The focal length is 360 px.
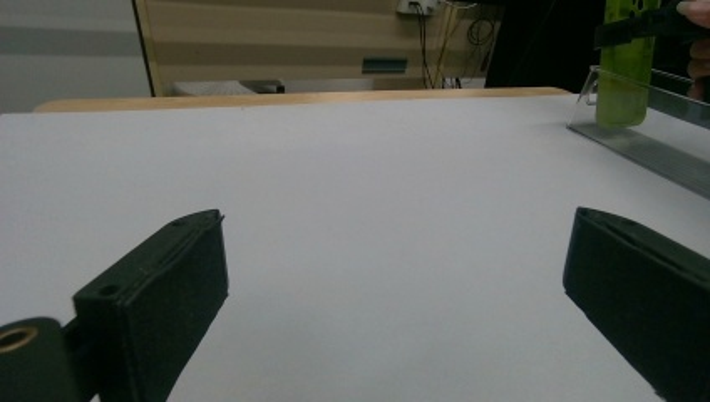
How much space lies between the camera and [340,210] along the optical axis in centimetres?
25.2

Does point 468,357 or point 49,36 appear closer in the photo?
point 468,357

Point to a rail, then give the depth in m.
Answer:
(643, 151), 0.371 m

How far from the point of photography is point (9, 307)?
6.42 inches

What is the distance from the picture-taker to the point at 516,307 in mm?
195

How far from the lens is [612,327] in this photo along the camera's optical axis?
78mm

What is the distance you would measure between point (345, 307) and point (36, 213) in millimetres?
196

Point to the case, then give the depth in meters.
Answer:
(625, 76), 0.387 meters

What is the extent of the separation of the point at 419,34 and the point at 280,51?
59.4 cm

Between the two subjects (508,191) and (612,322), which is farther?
(508,191)

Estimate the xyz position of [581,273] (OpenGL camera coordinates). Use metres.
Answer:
(0.053, -0.017, -0.085)

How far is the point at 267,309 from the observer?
0.18 m

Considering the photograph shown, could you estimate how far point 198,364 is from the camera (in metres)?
0.15

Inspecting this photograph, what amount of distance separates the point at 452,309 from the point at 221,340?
0.374 ft

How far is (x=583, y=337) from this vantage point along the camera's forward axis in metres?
0.18

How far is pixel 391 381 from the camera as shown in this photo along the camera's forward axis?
0.503 feet

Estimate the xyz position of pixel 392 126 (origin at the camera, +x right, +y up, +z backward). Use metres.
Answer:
(0.040, 0.080, -0.390)

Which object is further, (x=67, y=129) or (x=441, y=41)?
(x=441, y=41)

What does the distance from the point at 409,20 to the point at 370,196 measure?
1.44 meters
